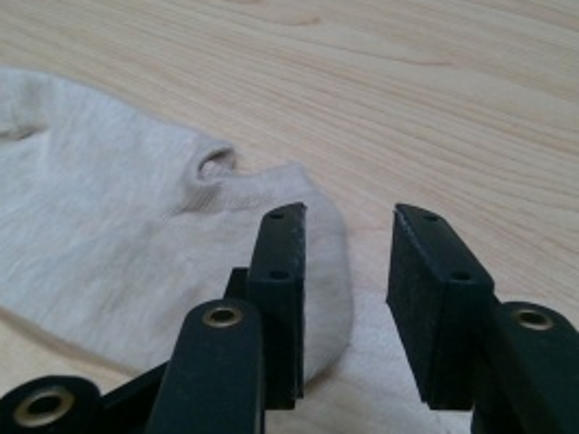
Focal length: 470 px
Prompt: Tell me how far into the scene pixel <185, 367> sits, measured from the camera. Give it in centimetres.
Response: about 6.0 cm

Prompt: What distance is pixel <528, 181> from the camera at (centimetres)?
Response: about 17.3 cm

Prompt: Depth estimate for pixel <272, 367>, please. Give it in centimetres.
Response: about 7.7 cm

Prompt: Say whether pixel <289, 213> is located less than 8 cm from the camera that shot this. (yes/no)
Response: no

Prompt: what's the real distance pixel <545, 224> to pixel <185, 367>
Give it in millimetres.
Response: about 146 mm

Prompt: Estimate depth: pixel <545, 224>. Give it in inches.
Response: about 6.4 in

